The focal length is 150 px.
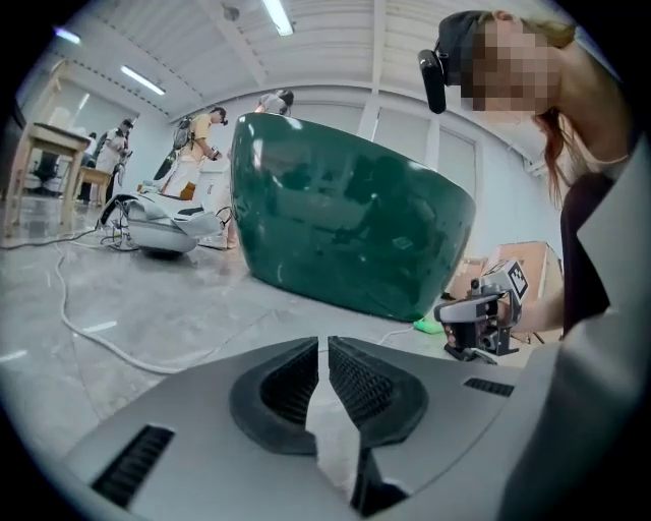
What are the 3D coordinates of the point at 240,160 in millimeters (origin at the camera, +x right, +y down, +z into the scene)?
(-302, -366, 453)

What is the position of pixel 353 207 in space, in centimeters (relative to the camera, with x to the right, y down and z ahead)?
(8.5, -16.3, 43.7)

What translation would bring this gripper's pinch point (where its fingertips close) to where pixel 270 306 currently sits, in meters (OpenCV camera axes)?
(-0.156, 0.068, 0.283)

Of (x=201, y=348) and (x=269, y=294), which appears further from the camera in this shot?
(x=269, y=294)

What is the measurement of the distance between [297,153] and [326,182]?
13.4 cm

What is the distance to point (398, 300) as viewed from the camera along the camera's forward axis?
19.88 inches

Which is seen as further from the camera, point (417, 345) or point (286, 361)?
point (417, 345)

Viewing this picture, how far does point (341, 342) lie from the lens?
99mm

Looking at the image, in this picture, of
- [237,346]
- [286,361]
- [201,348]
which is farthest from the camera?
[237,346]

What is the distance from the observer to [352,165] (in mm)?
410

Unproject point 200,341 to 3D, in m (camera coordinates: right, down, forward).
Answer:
(-0.204, 0.131, 0.196)

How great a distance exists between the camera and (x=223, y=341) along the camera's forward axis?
0.718 ft

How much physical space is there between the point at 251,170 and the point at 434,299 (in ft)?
2.720

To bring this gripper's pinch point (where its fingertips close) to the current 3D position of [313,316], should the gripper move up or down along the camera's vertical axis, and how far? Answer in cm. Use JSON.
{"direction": "down", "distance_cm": 9.8}

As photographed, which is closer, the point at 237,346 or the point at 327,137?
the point at 237,346

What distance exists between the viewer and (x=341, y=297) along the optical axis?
515 millimetres

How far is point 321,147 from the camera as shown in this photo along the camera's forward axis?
0.406 m

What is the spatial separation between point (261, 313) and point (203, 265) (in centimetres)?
38.9

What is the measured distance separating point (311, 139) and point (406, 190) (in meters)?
0.331

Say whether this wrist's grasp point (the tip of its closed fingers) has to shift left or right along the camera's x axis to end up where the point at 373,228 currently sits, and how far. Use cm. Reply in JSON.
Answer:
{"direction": "right", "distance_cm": 13.9}

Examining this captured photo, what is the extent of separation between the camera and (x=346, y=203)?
0.436m

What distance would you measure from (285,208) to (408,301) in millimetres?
529

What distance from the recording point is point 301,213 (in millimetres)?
456

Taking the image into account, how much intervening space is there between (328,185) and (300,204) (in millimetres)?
99

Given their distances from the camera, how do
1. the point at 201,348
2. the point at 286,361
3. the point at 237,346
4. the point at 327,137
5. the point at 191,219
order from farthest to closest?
the point at 327,137
the point at 191,219
the point at 237,346
the point at 201,348
the point at 286,361

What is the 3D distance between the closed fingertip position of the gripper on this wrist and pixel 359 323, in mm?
372

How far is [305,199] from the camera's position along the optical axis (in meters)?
0.445
